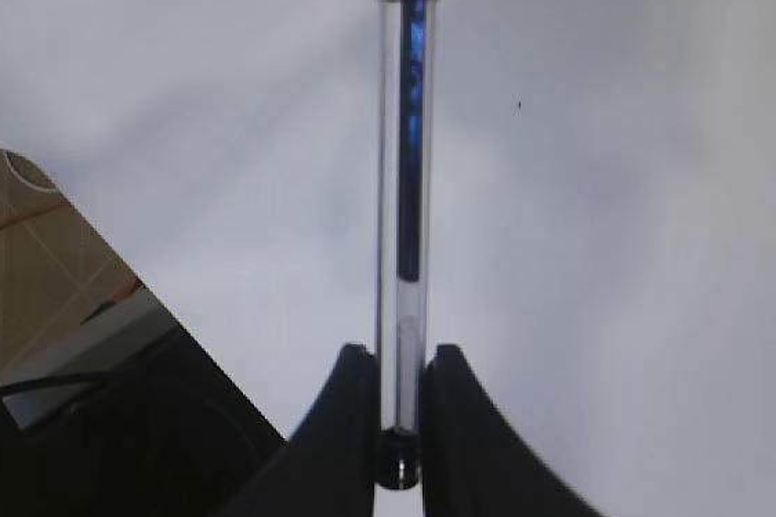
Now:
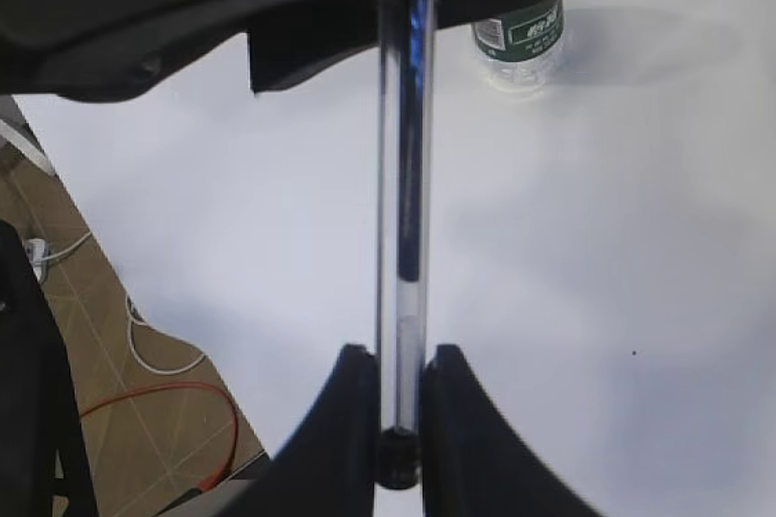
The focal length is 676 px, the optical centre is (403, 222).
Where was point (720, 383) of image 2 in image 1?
[610, 130]
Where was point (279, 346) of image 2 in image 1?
[119, 144]
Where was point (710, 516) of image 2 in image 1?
[598, 267]
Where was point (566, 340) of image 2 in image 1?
[447, 103]
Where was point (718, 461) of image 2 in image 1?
[607, 211]
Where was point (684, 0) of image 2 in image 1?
out of view
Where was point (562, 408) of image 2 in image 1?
[445, 177]
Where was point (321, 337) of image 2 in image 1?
[167, 130]
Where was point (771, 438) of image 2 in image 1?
[661, 182]
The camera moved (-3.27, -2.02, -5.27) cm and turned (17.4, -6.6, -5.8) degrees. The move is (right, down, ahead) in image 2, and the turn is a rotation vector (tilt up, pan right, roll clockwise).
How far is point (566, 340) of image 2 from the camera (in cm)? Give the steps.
Same point in image 1: (447, 103)
Lens distortion: small
With the camera's turn undone = (447, 103) rotated by (-17.4, 6.6, 5.8) degrees = (528, 319)
Shift in x = 528 − 566 = -38 px
Pixels from centre = 528 − 403 = 125 px
Depth = (focal length × move right − pixels from centre × move ahead) / shift = (676 × (-3.27) − 125 × (-5.27)) / (-38) = (-2210.52 − (-658.75)) / (-38) = -1551.77 / (-38) = 40.8 cm
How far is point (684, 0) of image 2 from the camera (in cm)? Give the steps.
Same point in image 1: out of view, so can't triangulate
Estimated depth ≈ 46.9 cm
